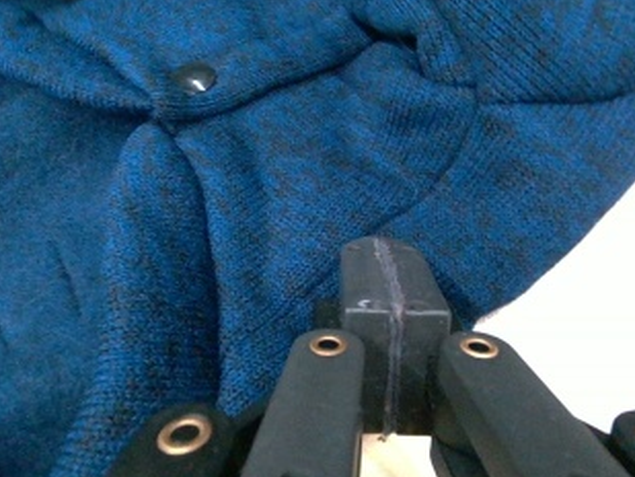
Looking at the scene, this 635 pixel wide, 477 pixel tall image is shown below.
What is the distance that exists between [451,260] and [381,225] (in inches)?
0.65

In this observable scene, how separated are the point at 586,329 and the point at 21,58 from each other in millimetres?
168

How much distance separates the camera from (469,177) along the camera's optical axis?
10.2cm

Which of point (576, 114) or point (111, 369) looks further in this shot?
point (576, 114)

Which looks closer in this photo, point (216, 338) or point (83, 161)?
point (216, 338)

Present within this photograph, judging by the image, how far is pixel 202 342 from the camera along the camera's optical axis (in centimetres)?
9.2

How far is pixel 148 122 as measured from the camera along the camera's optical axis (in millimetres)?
113

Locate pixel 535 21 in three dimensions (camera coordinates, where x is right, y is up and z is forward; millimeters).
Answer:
(54, 53, 108)

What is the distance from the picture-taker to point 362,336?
7.4 centimetres

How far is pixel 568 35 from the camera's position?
0.107 m

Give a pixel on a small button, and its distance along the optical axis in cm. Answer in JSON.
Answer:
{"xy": [196, 79], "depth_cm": 11.3}

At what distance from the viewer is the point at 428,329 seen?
73 mm

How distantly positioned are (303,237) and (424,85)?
5.3 cm

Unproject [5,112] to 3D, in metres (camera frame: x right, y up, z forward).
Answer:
(-0.096, 0.039, 0.140)

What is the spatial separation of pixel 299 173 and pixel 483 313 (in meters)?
0.051

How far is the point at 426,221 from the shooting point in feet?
0.317

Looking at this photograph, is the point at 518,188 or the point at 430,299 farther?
the point at 518,188

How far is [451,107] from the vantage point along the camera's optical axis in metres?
0.110
